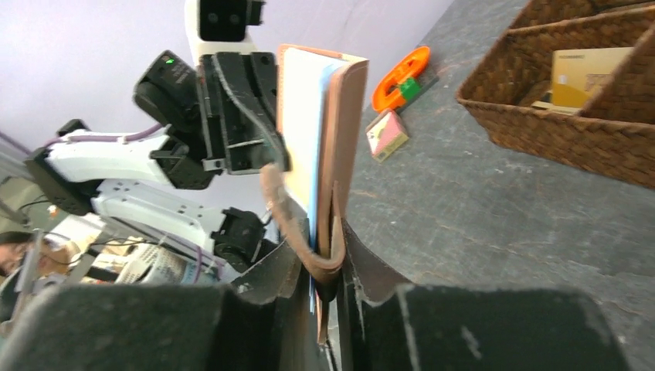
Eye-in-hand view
Along the tool axis, the brown woven divided basket at pixel (599,141) sits beyond the tool tip by nine centimetres.
For alignment with the brown woven divided basket at pixel (599,141), the direction of travel is right.
